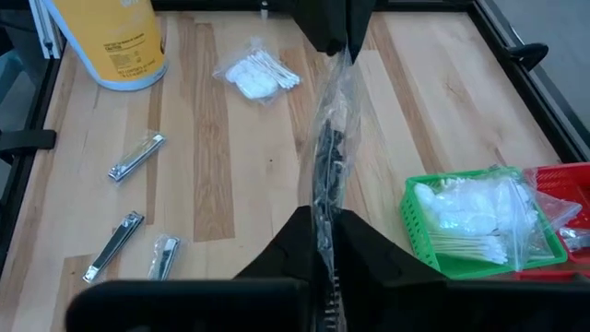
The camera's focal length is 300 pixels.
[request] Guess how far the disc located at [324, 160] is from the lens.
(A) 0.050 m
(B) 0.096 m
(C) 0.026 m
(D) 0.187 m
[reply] (B) 0.096 m
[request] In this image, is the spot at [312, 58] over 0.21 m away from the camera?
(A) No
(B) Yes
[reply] (B) Yes
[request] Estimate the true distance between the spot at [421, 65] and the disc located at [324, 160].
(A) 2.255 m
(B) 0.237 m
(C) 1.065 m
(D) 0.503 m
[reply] (D) 0.503 m
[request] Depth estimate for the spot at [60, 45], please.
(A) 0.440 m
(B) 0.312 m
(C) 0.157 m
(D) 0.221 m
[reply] (A) 0.440 m
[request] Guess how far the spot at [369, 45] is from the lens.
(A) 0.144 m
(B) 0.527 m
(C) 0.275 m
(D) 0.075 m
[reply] (B) 0.527 m
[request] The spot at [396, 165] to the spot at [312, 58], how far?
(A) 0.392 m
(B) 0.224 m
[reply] (B) 0.224 m
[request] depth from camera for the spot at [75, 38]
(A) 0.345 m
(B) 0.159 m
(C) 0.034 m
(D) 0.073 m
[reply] (A) 0.345 m
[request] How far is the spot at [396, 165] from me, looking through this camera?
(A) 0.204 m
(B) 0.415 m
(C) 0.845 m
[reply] (B) 0.415 m
